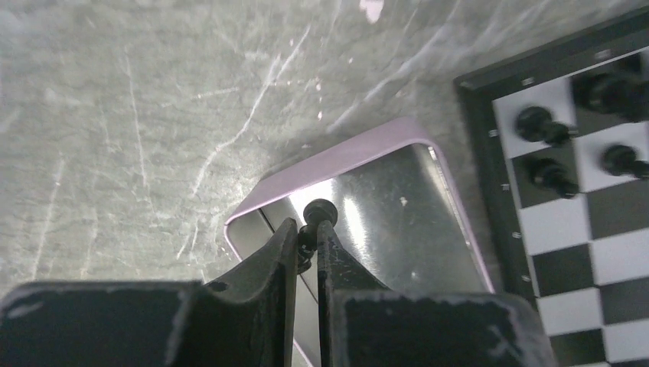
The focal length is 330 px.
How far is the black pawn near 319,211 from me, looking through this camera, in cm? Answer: Approximately 14.9 centimetres
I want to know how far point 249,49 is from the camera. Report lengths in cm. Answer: Approximately 18.4 centimetres
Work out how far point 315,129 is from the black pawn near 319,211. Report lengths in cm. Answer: Approximately 6.5 centimetres
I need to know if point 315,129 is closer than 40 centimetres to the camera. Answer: Yes
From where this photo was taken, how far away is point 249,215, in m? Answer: Approximately 0.198 metres
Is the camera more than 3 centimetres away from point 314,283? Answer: Yes
